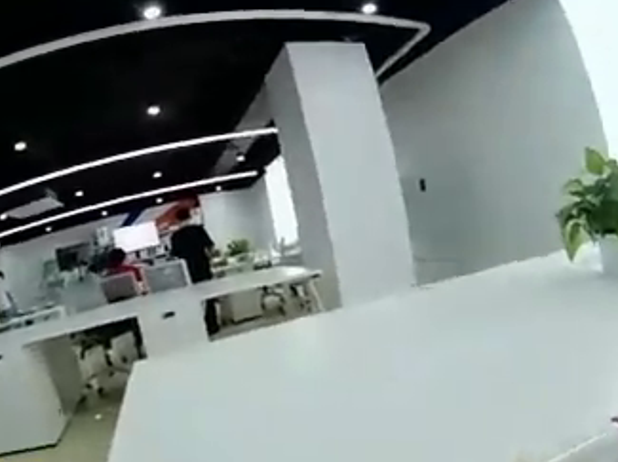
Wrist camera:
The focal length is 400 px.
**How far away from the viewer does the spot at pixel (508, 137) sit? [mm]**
2710

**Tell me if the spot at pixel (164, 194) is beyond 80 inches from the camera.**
Yep

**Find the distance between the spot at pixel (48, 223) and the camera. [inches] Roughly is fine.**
176

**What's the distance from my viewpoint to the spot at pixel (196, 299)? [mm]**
2306

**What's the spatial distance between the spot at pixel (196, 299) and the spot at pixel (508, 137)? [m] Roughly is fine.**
2.48

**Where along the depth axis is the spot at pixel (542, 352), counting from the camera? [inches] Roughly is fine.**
22

